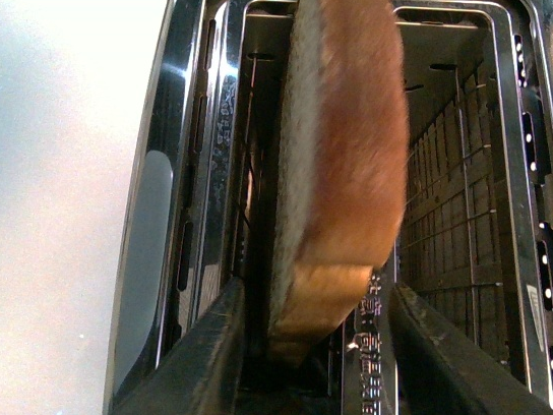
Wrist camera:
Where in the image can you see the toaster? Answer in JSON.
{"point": [162, 219]}
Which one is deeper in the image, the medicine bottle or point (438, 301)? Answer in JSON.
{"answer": null}
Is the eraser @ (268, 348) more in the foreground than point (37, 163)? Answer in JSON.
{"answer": null}
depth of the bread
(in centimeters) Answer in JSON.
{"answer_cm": 6.5}
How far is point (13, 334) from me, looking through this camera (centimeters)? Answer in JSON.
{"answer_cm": 29.8}
